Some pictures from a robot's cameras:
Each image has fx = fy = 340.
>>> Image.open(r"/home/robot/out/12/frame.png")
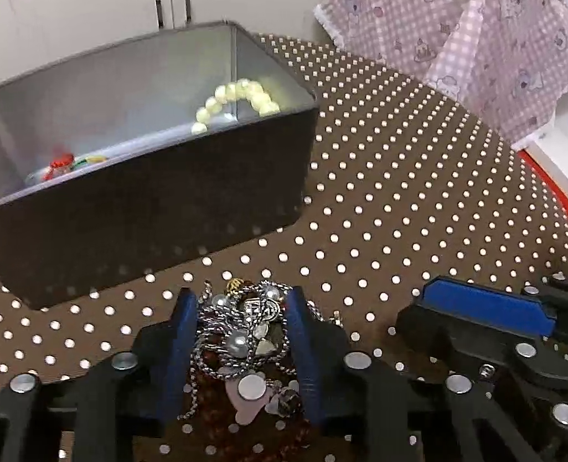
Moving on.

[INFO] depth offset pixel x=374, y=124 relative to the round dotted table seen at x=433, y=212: 4 centimeters
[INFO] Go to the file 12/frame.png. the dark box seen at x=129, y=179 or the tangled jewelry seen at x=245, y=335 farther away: The tangled jewelry
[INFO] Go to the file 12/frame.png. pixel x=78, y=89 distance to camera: 14 centimeters
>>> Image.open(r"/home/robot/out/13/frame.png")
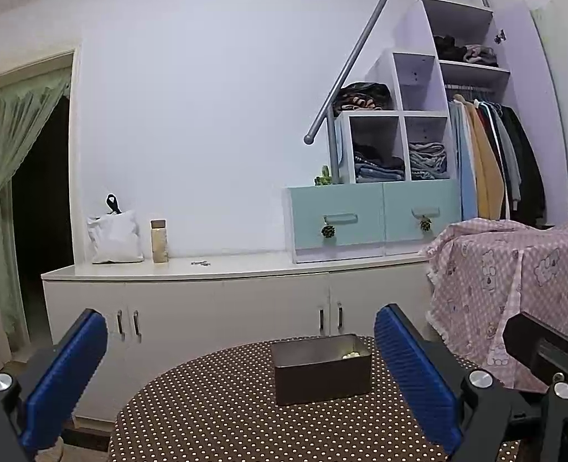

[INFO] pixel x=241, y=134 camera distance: 161 centimeters
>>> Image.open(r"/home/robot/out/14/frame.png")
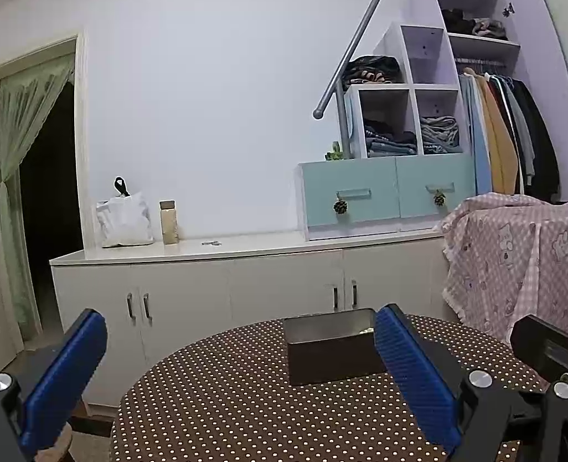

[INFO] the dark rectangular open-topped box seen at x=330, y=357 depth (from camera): 43 centimeters
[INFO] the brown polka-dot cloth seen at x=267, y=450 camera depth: 30 centimeters
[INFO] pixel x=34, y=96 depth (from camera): 166 centimeters
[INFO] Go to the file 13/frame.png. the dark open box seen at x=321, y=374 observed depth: 45 centimeters
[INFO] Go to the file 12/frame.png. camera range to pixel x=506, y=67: 63 centimeters
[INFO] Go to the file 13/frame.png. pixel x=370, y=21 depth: 129 centimeters
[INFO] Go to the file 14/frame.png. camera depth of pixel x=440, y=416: 7 centimeters
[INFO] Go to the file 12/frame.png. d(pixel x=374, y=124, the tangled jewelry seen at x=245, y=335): 17 centimeters
